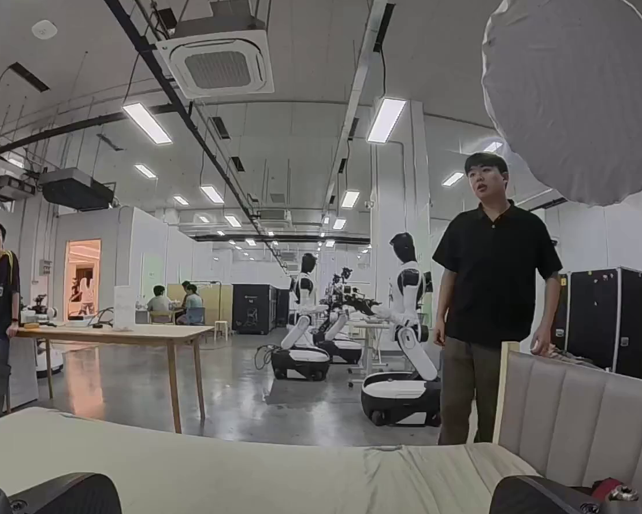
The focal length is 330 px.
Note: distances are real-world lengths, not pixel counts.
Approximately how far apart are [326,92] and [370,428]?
232.94 inches

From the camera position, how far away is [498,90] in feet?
3.773

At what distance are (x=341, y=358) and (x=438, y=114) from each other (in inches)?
210.28

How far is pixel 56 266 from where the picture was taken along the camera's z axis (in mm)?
6320

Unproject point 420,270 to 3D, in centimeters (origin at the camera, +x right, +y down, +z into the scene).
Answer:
(77.9, 9.1, 249.7)

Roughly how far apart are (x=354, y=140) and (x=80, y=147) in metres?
6.541

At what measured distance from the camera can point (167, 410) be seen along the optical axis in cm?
247.4

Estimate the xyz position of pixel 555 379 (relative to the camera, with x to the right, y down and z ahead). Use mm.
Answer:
(675, 311, 736)

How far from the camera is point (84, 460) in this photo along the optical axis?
0.677 meters

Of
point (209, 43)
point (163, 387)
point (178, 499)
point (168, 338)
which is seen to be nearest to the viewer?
point (178, 499)

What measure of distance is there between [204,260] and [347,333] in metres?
4.732

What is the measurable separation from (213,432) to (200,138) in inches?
182.45

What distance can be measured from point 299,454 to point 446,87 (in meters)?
6.446

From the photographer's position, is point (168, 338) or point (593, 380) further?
point (168, 338)

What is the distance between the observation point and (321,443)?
1.984m

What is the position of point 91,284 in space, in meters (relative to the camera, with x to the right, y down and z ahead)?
(-5.471, 0.412, 6.582)

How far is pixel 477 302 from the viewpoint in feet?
4.421

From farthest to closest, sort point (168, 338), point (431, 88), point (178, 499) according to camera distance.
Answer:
point (431, 88)
point (168, 338)
point (178, 499)

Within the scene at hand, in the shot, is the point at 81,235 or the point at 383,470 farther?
the point at 81,235

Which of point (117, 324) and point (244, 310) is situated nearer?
point (117, 324)

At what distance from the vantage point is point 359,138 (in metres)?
7.198

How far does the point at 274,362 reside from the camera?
3.716 m

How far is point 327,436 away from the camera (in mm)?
2096
